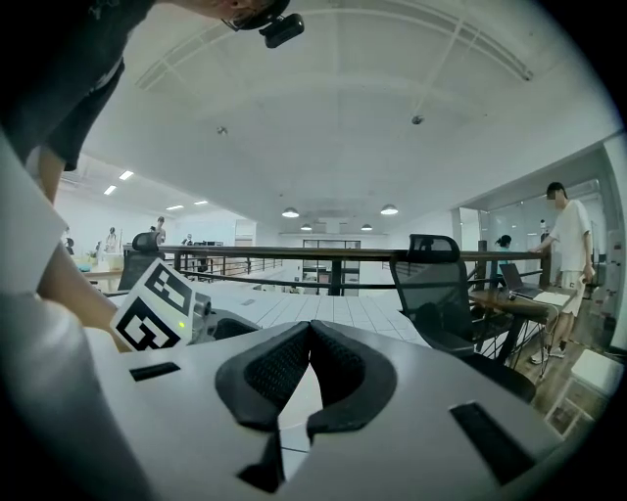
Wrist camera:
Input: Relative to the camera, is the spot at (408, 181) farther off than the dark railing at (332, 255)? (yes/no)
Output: yes
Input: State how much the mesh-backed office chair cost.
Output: The photo can't show what the chair cost, so I can't tell.
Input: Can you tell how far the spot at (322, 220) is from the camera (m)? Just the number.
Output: 6.50
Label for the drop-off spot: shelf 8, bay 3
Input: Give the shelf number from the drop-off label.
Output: Shelf 8
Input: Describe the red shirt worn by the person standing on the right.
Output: The shirt worn by the person standing on the right is white, not red.
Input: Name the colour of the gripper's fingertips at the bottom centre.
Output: Black
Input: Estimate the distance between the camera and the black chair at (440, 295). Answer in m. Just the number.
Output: 0.62
